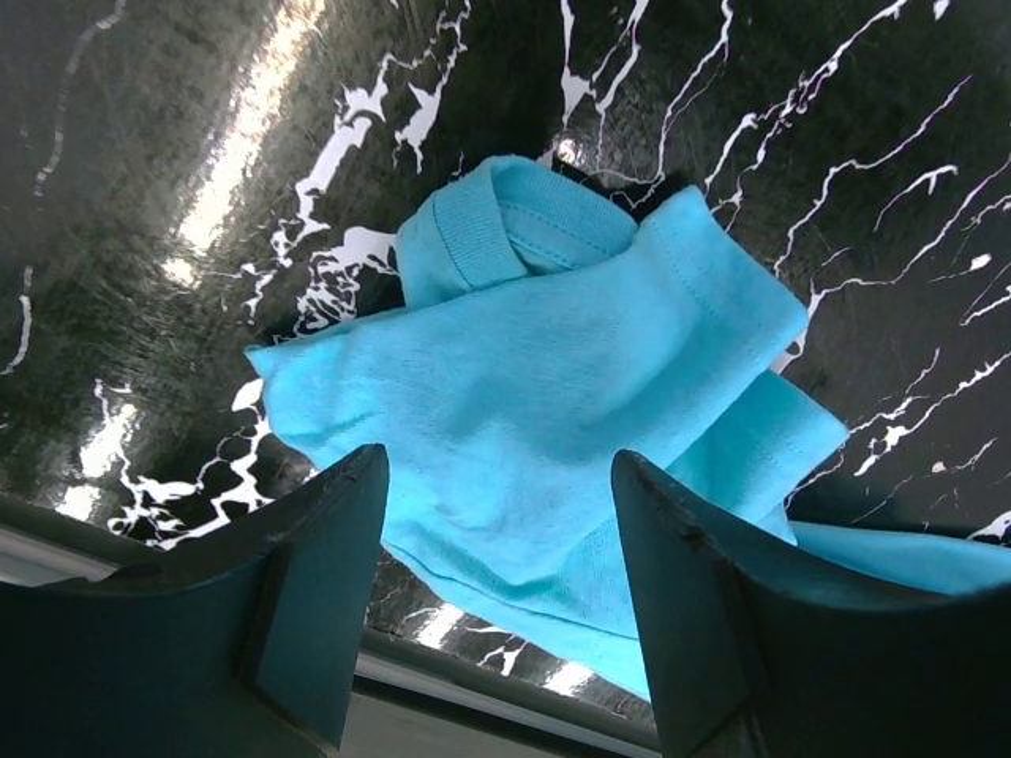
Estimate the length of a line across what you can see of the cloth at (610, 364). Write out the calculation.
True size ≈ 14.7 cm
Opposite edges: (406, 563), (734, 244)
Apparent size = √((734 − 406)² + (563 − 244)²) = 458 px
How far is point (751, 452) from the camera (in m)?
0.176
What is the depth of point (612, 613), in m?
0.206
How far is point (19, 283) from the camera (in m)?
0.179
